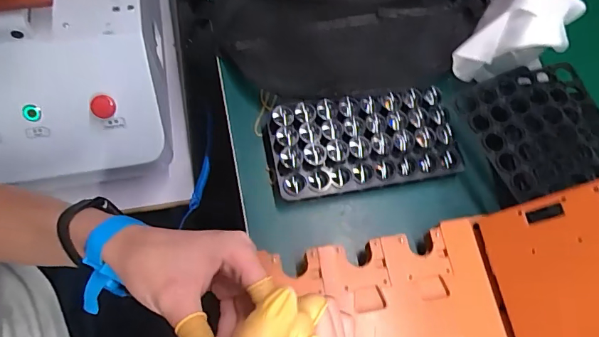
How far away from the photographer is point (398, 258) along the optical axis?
39.9cm

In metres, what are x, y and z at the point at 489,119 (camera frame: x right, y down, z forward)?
(0.190, -0.049, 0.432)

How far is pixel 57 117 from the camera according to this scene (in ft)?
1.804

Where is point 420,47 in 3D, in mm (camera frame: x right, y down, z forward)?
(138, -139, 495)

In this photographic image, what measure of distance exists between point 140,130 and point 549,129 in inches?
18.94

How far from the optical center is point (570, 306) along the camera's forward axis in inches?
13.46

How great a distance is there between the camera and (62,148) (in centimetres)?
56.4

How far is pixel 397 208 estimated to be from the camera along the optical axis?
1.499 feet

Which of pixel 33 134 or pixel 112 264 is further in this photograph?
pixel 33 134

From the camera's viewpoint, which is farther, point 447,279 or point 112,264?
point 447,279

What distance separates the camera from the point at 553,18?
1.358 feet

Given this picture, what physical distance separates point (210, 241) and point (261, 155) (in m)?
0.181

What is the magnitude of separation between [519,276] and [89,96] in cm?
52.2

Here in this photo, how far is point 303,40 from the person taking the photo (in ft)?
1.619

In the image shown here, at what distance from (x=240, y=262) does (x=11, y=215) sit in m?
0.256

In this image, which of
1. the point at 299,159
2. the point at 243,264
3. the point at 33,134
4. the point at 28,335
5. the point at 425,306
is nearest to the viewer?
the point at 243,264

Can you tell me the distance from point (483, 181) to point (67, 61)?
50.8 cm

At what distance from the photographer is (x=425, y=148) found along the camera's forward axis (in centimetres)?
45.1

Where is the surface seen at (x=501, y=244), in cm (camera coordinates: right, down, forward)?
(18.1, 6.8, 38.6)

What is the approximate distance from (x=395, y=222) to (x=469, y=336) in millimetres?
127

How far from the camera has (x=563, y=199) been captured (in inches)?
13.95

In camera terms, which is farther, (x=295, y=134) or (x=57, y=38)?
(x=57, y=38)

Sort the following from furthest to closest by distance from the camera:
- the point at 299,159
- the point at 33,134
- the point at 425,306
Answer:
the point at 33,134, the point at 299,159, the point at 425,306
